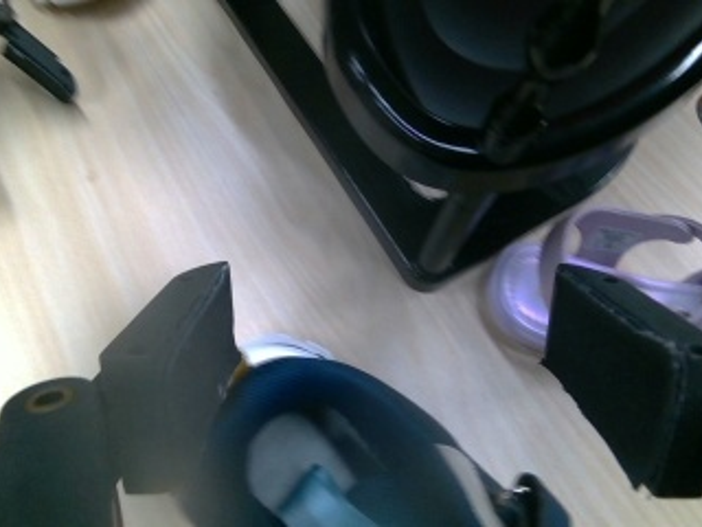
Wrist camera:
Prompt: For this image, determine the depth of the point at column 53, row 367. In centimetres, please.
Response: about 21.5 centimeters

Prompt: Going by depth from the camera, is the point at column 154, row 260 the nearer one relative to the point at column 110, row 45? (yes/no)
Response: yes

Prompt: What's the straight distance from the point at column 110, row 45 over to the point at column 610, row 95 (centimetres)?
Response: about 28.6 centimeters

